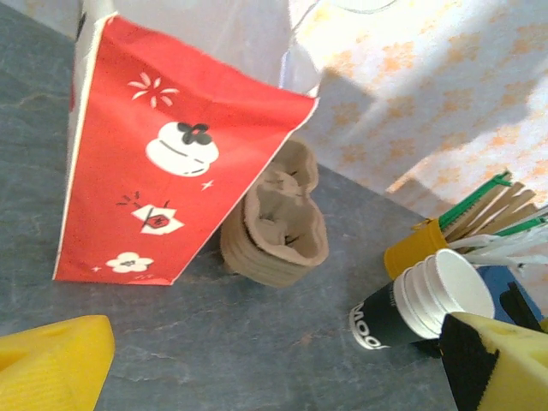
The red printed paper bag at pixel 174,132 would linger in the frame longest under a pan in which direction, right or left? left
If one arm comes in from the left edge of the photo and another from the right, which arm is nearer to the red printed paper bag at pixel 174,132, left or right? left
